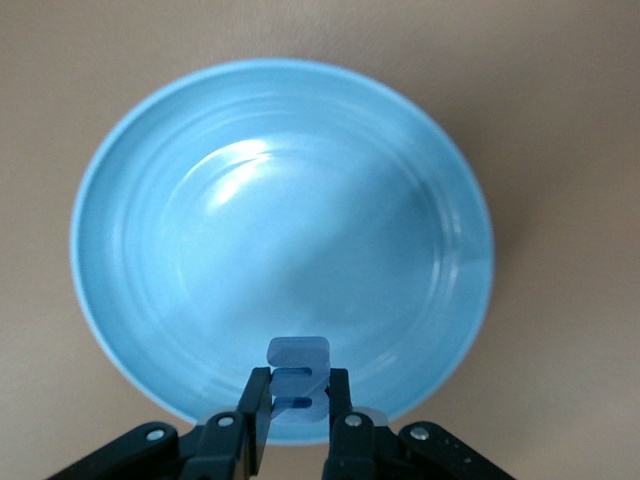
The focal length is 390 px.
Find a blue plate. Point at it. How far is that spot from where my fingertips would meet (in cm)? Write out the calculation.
Where the fingertips would meet: at (298, 390), depth ≈ 16.4 cm
Blue plate: at (272, 199), depth ≈ 18.4 cm
Ahead = object depth − fingertip depth = 18.4 − 16.4 = 2.0 cm
Right of the fingertips ≈ -1.4 cm
Down from the fingertips ≈ -8.4 cm
Distance = √(ahead² + right² + down²) = √(2.0² + (-1.4)² + (-8.4)²) = 8.7 cm
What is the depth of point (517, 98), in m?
0.18
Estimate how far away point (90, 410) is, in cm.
23.6
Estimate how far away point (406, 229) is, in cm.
18.8
